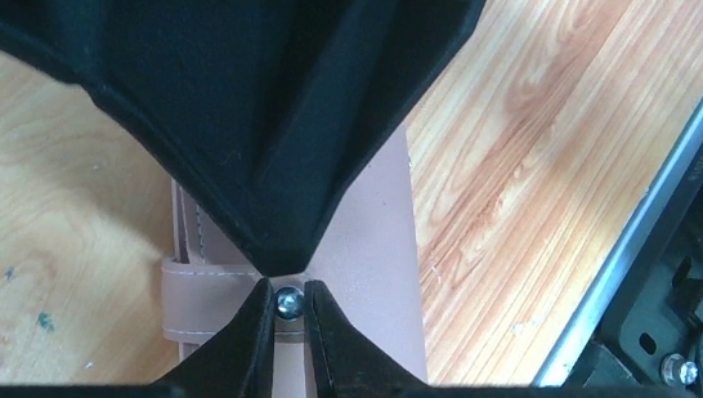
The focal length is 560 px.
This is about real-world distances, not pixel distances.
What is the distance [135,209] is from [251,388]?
3.88 inches

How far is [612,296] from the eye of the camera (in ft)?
0.79

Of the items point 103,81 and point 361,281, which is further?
point 361,281

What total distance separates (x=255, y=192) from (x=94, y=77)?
0.05m

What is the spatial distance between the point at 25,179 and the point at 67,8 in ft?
0.33

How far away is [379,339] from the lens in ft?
0.60

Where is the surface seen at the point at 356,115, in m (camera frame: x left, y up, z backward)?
(-0.001, 0.016, -0.111)

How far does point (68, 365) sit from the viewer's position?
148 mm

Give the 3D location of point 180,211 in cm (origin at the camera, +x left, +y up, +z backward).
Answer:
(5.0, -0.4, -15.8)

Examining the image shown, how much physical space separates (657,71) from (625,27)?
0.083 feet

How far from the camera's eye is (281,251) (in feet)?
0.41

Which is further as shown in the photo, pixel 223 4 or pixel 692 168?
pixel 692 168

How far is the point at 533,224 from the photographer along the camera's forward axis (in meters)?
0.22

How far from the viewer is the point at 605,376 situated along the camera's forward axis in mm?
239

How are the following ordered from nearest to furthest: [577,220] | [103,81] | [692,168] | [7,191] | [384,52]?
[103,81]
[384,52]
[7,191]
[577,220]
[692,168]

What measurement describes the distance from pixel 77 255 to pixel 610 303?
208 millimetres

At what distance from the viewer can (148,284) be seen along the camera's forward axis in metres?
0.16

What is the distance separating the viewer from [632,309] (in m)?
0.24

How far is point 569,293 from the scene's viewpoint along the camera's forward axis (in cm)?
23.0

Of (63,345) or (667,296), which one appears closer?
(63,345)

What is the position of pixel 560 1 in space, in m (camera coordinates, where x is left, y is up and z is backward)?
(-0.082, 0.078, -0.232)

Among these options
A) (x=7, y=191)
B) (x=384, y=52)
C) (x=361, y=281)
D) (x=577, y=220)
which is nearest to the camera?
(x=384, y=52)

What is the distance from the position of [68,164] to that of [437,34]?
0.11 meters
